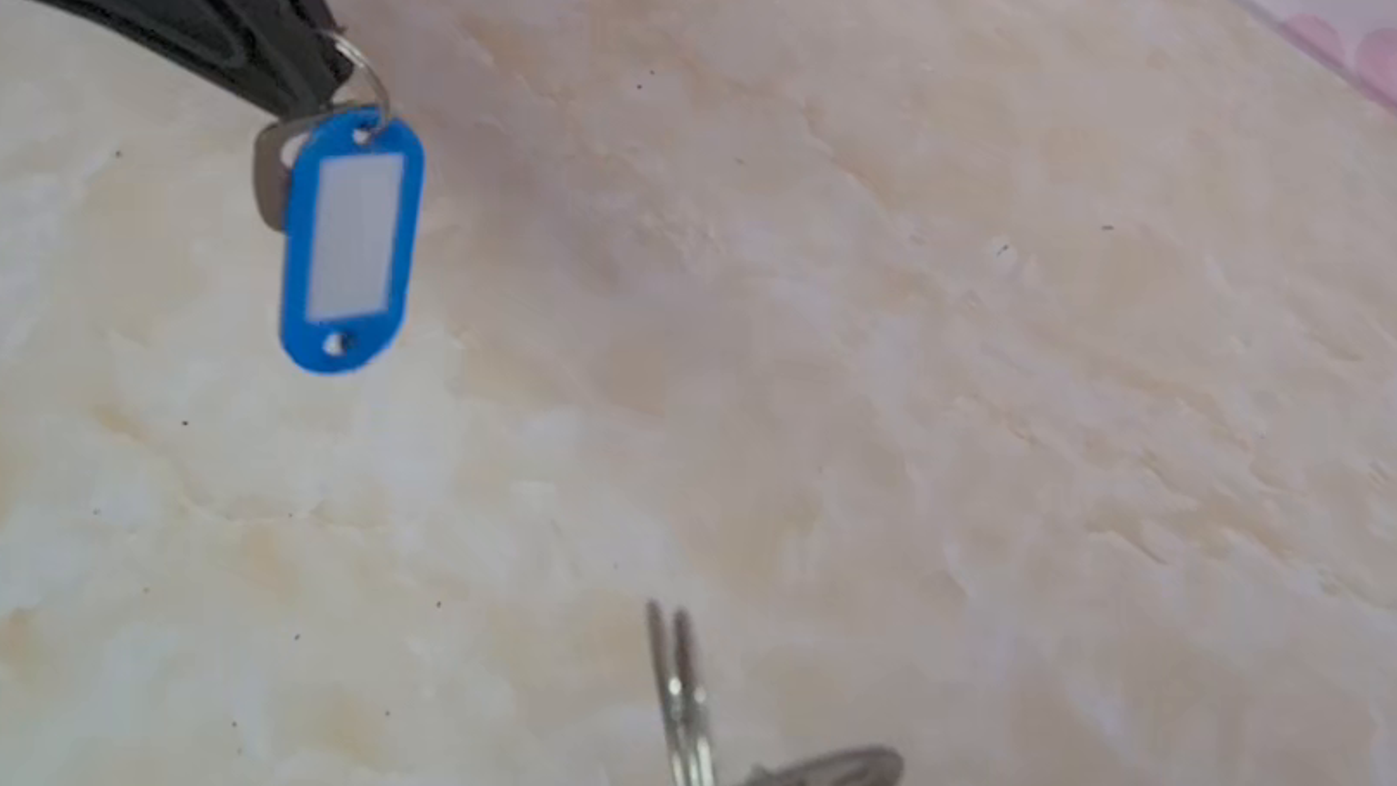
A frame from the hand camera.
Operator: Set the gripper width for the blue tag: how wide is it? Answer in centimetres.
Robot: approx. 2.1 cm
Operator: Could you tell me how long the blue tag is in the real world? Answer in centimetres.
Robot: approx. 4.7 cm
Operator: Estimate the distance between the camera and the blue tag. Answer in centimetres.
Robot: approx. 18.8 cm
